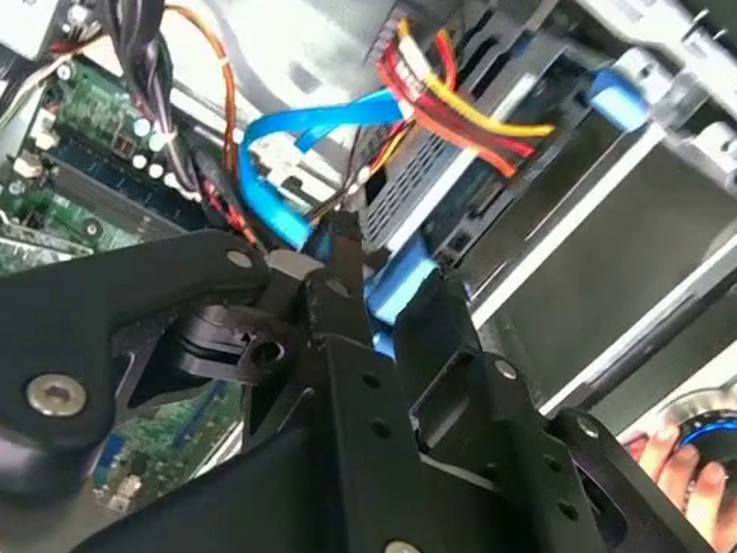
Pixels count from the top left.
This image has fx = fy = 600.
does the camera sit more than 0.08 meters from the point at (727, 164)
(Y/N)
Y
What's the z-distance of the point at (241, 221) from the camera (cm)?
That's 27.8 centimeters.
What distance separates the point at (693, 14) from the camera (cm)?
Around 15.1 centimeters.
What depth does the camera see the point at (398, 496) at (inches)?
It's roughly 2.8 inches from the lens.
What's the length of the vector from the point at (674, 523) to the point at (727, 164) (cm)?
12.8 centimeters
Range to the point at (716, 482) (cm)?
About 40.0 centimeters.
